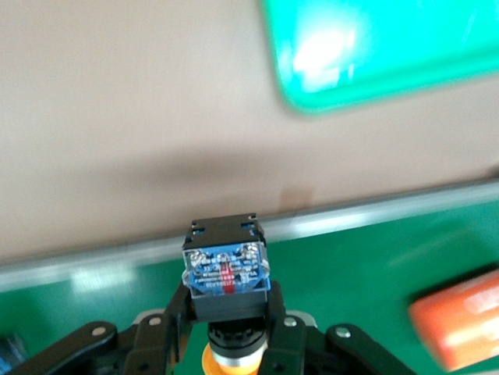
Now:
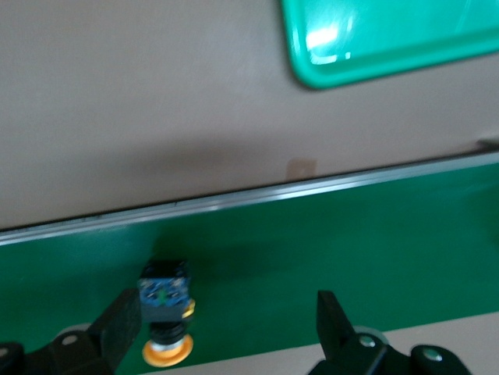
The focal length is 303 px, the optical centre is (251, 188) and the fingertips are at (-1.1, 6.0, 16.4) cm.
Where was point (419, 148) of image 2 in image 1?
[426, 174]
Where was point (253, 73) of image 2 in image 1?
[240, 101]
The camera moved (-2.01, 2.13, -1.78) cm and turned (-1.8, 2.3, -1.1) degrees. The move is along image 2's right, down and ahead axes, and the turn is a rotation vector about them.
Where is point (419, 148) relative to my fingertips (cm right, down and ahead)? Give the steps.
In image 1: (426, 174)
Lens distortion: small
Corrected for the turn = (426, 174) rotated by (1.8, -2.3, 1.1) degrees = (411, 168)
Parallax in y = 168 - 148 = 20 px
Pixels from centre = 168 - 188 = -20 px
Depth = (focal length * move down - pixels from centre * move ahead) / parallax = (303 * 2.13 - (-20) * (-1.78)) / 20 = (645.39 - 35.6) / 20 = 609.79 / 20 = 30.5 cm
Right of the camera ≈ 17.2 cm
Down from the camera ≈ -4.1 cm
Offset = (right, down, depth) - fingertips = (17.2, -4.1, 30.5) - (-1.1, 6.0, 16.4) = (18.3, -10.1, 14.1) cm
Between the fingers? no
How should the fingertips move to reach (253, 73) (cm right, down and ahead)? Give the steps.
In image 1: (240, 101)
Lens distortion: small
Corrected for the turn = (240, 101) rotated by (1.8, -2.3, 1.1) degrees = (229, 90)
Parallax in x = 229 - 253 = -24 px
Pixels from centre = 229 - 251 = -22 px
Depth = (focal length * move right - pixels from centre * move ahead) / parallax = (303 * (-2.01) - (-22) * (-1.78)) / (-24) = (-609.03 - 39.16) / (-24) = -648.19 / (-24) = 27.0 cm
Right of the camera = (x - centre x) * depth / focal length = (253 - 251) * 27.0 / 303 = 0.2 cm
Down from the camera = (y - centre y) * depth / focal length = (73 - 188) * 27.0 / 303 = -10.2 cm
Offset = (right, down, depth) - fingertips = (0.2, -10.2, 27.0) - (-1.1, 6.0, 16.4) = (1.3, -16.2, 10.6) cm
Between the fingers? no
